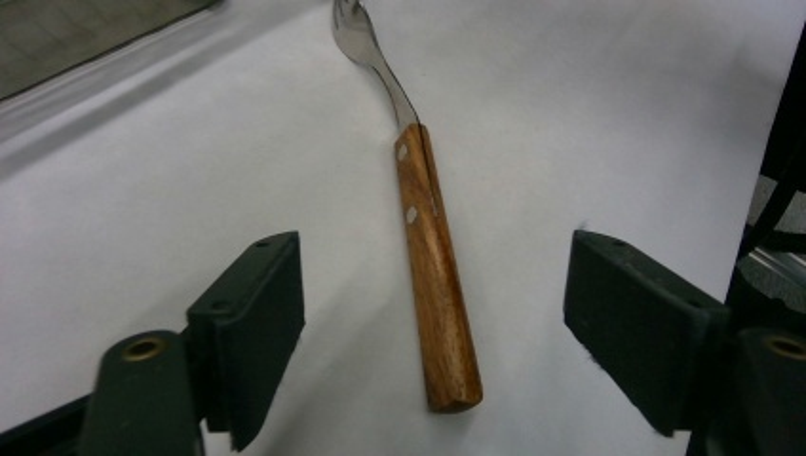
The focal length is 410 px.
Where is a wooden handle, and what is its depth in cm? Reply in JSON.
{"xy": [445, 341], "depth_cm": 11.6}
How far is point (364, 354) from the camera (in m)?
0.124
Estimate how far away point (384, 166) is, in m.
0.159
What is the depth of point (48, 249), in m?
0.121
